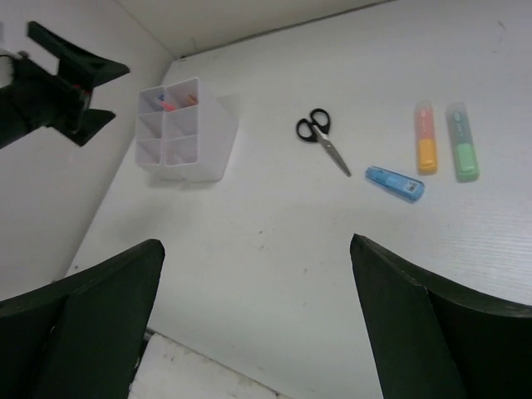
Along the gripper's forward direction, how far do the fingertips have left to the green marker located at (466, 165) (millimetres)? No need to be exact.
211 mm
Along the gripper's forward direction, how far do the fingertips have left to the blue marker located at (409, 189) (millimetres)? No need to be exact.
207 mm
Along the gripper's forward direction, how far do the fingertips have left to the orange marker located at (427, 155) (millimetres)? No need to be exact.
244 mm
To grab the blue marker located at (409, 189), do I steer left or right?
Right
How far should the hand move laterally to line up with the orange marker located at (427, 155) (millimetres)? No need to be exact.
219 mm to the right
gripper to the green marker located at (466, 165): go left or go right?
Right
